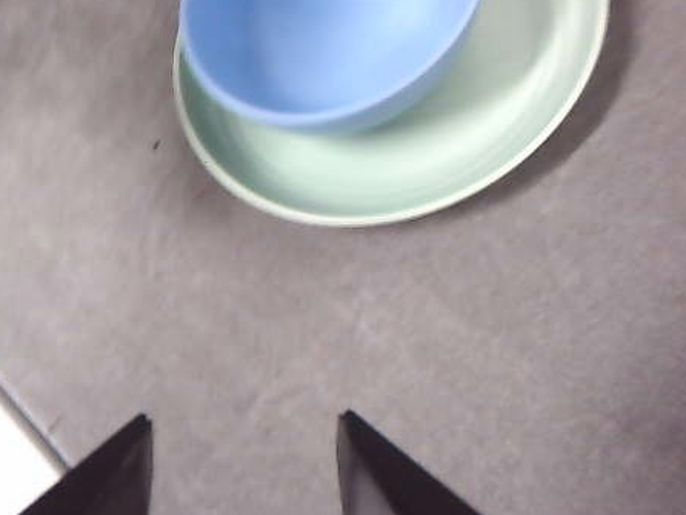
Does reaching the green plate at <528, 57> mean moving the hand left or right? right
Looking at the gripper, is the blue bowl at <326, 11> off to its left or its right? right
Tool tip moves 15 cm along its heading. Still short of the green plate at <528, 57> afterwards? yes
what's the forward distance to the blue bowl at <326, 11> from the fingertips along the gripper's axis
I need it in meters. 0.273 m
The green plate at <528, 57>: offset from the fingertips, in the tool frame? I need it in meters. 0.128 m right / 0.048 m up / 0.222 m forward
